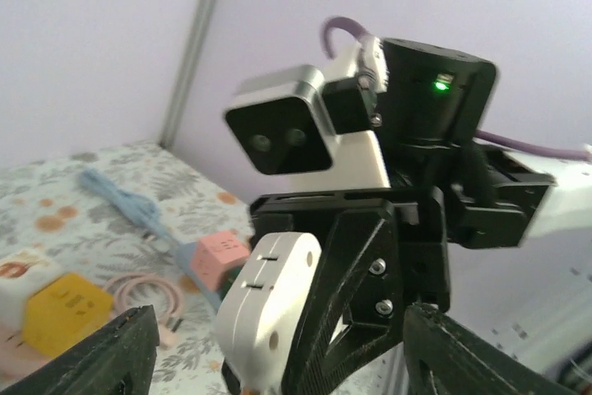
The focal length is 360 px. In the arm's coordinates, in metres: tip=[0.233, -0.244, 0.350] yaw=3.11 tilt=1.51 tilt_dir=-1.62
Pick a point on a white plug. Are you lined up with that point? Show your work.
White plug: at (256, 318)
Spot straight below the gripper: (254, 366)
Offset right in the image ≈ -0.003 m
Offset up in the image ≈ 0.009 m
Image right, in the arm's axes = (cos(yaw), sin(yaw)) = (cos(3.11), sin(3.11)) = (-1.000, 0.032)
Image up, in the arm's axes = (-sin(yaw), cos(yaw)) = (-0.032, -1.000)
Move = offset right * image right + offset up * image up = -0.003 * (-1.000, 0.032) + 0.009 * (-0.032, -1.000) = (0.003, -0.009) m
New position = tip + move = (0.233, -0.244) + (0.003, -0.009) = (0.236, -0.253) m
Distance to move = sqrt(0.003^2 + (-0.009)^2) = 0.009 m
Lined up (within 0.02 m)? 0.009 < 0.02, so yes
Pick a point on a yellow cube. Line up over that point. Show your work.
Yellow cube: at (68, 309)
Spot straight below the gripper: (254, 366)
Offset right in the image ≈ -0.123 m
Offset up in the image ≈ 0.187 m
Image right, in the arm's axes = (cos(yaw), sin(yaw)) = (cos(3.11), sin(3.11)) = (-1.000, 0.032)
Image up, in the arm's axes = (-sin(yaw), cos(yaw)) = (-0.032, -1.000)
Move = offset right * image right + offset up * image up = -0.123 * (-1.000, 0.032) + 0.187 * (-0.032, -1.000) = (0.117, -0.191) m
New position = tip + move = (0.233, -0.244) + (0.117, -0.191) = (0.350, -0.435) m
Distance to move = sqrt(0.117^2 + (-0.191)^2) = 0.224 m
Lined up to begin with (within 0.02 m)? 0.224 >= 0.02, so no
